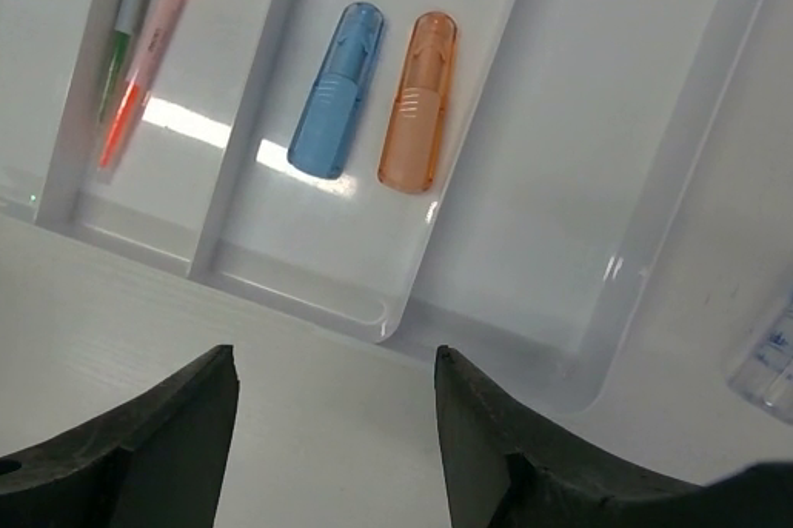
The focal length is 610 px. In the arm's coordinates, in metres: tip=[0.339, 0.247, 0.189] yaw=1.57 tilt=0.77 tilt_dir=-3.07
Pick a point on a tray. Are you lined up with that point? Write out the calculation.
Tray: pixel (598, 88)
Going straight down, the gripper lands at: (373, 286)
Gap right in the image: about 0.110 m
Gap up in the image: about 0.098 m
Image right, in the arm's axes = (cos(yaw), sin(yaw)) = (cos(1.57), sin(1.57)) = (0.001, 1.000)
Image up, in the arm's axes = (-sin(yaw), cos(yaw)) = (-1.000, 0.001)
Move = gap right * image right + gap up * image up = 0.110 * (0.001, 1.000) + 0.098 * (-1.000, 0.001) = (-0.098, 0.110) m
Target = tip + move = (0.339, 0.247) + (-0.098, 0.110) = (0.241, 0.357) m
Distance to move = sqrt((-0.098)^2 + 0.110^2) = 0.147 m
Lined up (within 0.02 m)? 0.147 >= 0.02, so no
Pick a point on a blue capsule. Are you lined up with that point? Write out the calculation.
Blue capsule: pixel (328, 125)
Going straight down, the gripper lands at: (373, 286)
Gap right in the image: about -0.021 m
Gap up in the image: about 0.079 m
Image right, in the arm's axes = (cos(yaw), sin(yaw)) = (cos(1.57), sin(1.57)) = (0.001, 1.000)
Image up, in the arm's axes = (-sin(yaw), cos(yaw)) = (-1.000, 0.001)
Move = gap right * image right + gap up * image up = -0.021 * (0.001, 1.000) + 0.079 * (-1.000, 0.001) = (-0.079, -0.021) m
Target = tip + move = (0.339, 0.247) + (-0.079, -0.021) = (0.260, 0.226) m
Distance to move = sqrt((-0.079)^2 + (-0.021)^2) = 0.082 m
Lined up (within 0.02 m)? 0.082 >= 0.02, so no
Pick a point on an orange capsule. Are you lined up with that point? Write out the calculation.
Orange capsule: pixel (413, 140)
Going straight down, the gripper lands at: (373, 286)
Gap right in the image: about 0.020 m
Gap up in the image: about 0.072 m
Image right, in the arm's axes = (cos(yaw), sin(yaw)) = (cos(1.57), sin(1.57)) = (0.001, 1.000)
Image up, in the arm's axes = (-sin(yaw), cos(yaw)) = (-1.000, 0.001)
Move = gap right * image right + gap up * image up = 0.020 * (0.001, 1.000) + 0.072 * (-1.000, 0.001) = (-0.072, 0.020) m
Target = tip + move = (0.339, 0.247) + (-0.072, 0.020) = (0.267, 0.267) m
Distance to move = sqrt((-0.072)^2 + 0.020^2) = 0.075 m
Lined up (within 0.02 m)? 0.075 >= 0.02, so no
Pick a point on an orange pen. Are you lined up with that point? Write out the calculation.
Orange pen: pixel (163, 17)
Going straight down, the gripper lands at: (373, 286)
Gap right in the image: about -0.102 m
Gap up in the image: about 0.133 m
Image right, in the arm's axes = (cos(yaw), sin(yaw)) = (cos(1.57), sin(1.57)) = (0.001, 1.000)
Image up, in the arm's axes = (-sin(yaw), cos(yaw)) = (-1.000, 0.001)
Move = gap right * image right + gap up * image up = -0.102 * (0.001, 1.000) + 0.133 * (-1.000, 0.001) = (-0.133, -0.102) m
Target = tip + move = (0.339, 0.247) + (-0.133, -0.102) = (0.206, 0.145) m
Distance to move = sqrt((-0.133)^2 + (-0.102)^2) = 0.168 m
Lined up (within 0.02 m)? 0.168 >= 0.02, so no
